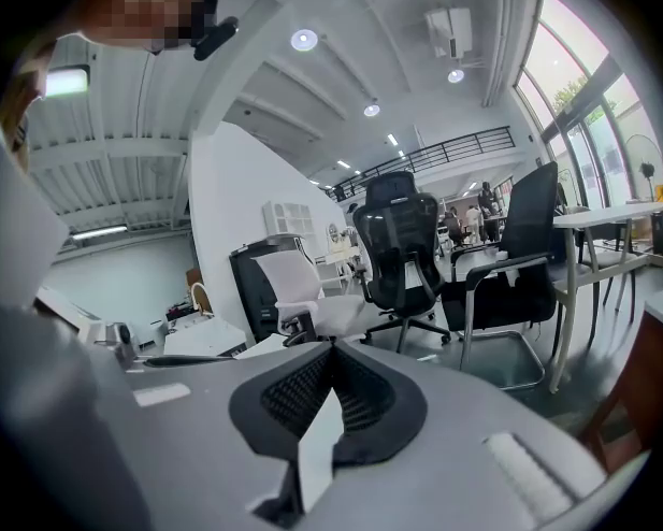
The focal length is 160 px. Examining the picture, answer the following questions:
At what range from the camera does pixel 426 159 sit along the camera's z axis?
14.095ft

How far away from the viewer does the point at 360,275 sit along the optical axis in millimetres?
1212

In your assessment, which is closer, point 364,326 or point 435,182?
point 364,326

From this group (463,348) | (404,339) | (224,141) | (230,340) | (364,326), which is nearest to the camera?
(463,348)

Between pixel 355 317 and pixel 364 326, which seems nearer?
pixel 355 317

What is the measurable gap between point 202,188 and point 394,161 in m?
6.065

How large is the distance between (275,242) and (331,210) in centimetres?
361.0

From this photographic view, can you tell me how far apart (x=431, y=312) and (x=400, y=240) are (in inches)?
33.51

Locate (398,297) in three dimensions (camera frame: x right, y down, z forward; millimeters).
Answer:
(392, 188, 906)

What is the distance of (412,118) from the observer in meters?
3.978

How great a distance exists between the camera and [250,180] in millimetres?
2512

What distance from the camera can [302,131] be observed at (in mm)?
5036

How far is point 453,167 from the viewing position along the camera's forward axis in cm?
384.7

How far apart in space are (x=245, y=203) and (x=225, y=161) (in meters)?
0.794

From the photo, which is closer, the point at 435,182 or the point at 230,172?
the point at 230,172

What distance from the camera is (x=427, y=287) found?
87.0 centimetres

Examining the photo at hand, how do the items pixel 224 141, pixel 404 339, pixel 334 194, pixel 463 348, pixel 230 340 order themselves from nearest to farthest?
pixel 463 348, pixel 230 340, pixel 404 339, pixel 224 141, pixel 334 194

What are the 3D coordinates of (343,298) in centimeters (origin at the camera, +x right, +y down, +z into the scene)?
(8.8, 24.5, 119.4)

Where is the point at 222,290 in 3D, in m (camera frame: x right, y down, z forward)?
(-0.984, 0.233, 1.305)

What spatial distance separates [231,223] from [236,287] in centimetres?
127.0

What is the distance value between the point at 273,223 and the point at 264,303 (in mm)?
1819

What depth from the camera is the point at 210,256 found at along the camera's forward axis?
4.071 feet

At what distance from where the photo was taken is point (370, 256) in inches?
38.33
